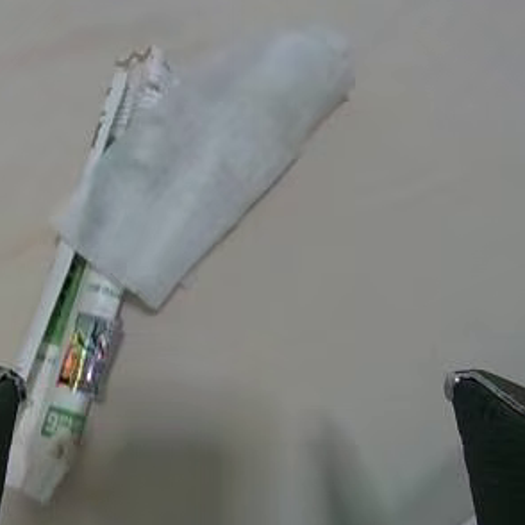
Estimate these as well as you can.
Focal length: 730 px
In this image, the depth of the white tissue is roughly 24.6 cm.
The overall length of the white tissue works out to 11.7 cm.
